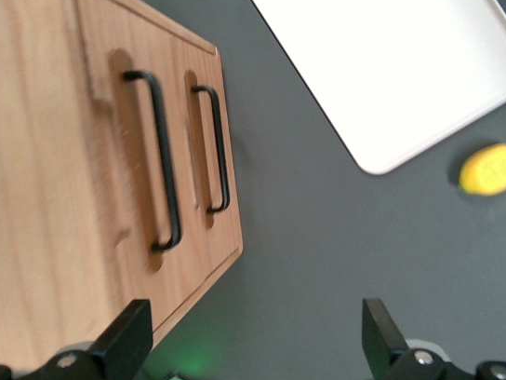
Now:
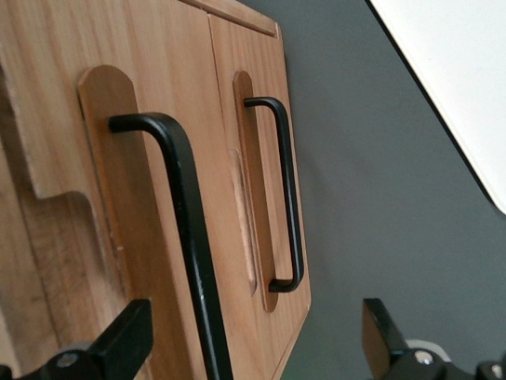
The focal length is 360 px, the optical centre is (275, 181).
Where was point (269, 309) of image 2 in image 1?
[207, 227]
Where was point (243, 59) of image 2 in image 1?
[191, 64]
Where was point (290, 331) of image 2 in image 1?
[224, 255]
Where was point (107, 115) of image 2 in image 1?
[122, 71]
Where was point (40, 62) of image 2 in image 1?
[97, 42]
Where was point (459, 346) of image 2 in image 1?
[345, 270]
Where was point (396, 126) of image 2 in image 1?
[295, 115]
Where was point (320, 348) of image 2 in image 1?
[250, 286]
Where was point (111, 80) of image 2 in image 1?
[123, 56]
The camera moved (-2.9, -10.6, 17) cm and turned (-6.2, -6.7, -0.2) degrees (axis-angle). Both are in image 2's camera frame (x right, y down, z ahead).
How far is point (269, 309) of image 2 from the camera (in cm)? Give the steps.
In image 1: (207, 227)
Lens distortion: small
Without the rotation = (207, 227) rotated by (6.2, 6.7, 0.2) degrees = (250, 187)
Parallax in y = 187 - 309 = -122 px
Pixels from centre = 187 - 181 = 6 px
Depth = (focal length * move down - pixels from centre * move ahead) / parallax = (360 * (-10.6) - 6 * 17) / (-122) = (-3816 - 102) / (-122) = -3918 / (-122) = 32.1 cm
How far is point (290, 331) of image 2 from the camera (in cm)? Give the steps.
In image 1: (224, 255)
Lens distortion: small
Without the rotation = (224, 255) rotated by (6.2, 6.7, 0.2) degrees = (267, 214)
Parallax in y = 214 - 331 = -117 px
Pixels from centre = 214 - 181 = 33 px
Depth = (focal length * move down - pixels from centre * move ahead) / parallax = (360 * (-10.6) - 33 * 17) / (-117) = (-3816 - 561) / (-117) = -4377 / (-117) = 37.4 cm
